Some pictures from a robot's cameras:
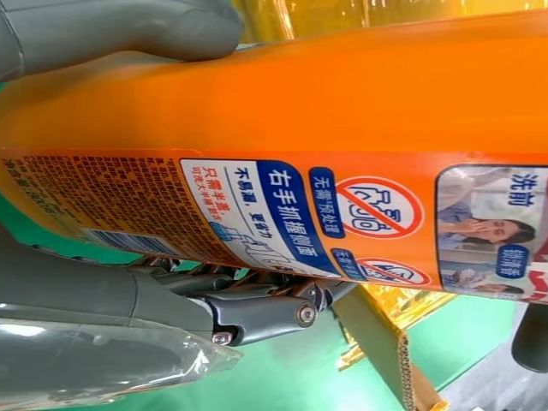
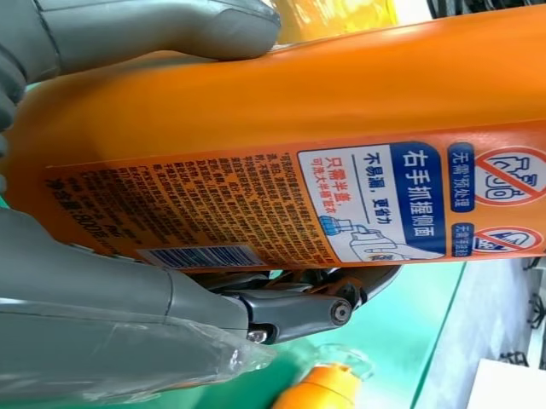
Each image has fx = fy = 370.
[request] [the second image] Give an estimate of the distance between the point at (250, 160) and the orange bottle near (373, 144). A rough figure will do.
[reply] That's roughly 32 millimetres.
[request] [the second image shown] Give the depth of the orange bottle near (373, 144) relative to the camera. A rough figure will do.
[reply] It's 88 millimetres away.
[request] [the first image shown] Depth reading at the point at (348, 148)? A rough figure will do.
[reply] Close to 83 millimetres.
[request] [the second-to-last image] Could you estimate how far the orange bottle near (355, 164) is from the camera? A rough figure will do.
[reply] Depth: 84 millimetres.
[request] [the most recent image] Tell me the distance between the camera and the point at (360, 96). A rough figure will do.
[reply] About 86 millimetres from the camera.
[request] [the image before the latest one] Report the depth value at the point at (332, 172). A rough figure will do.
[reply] The camera is 87 millimetres from the point at (332, 172).
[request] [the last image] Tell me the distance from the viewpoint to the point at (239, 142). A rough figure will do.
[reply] Maybe 96 millimetres.
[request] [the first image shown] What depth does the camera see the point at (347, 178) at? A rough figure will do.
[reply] Approximately 86 millimetres.
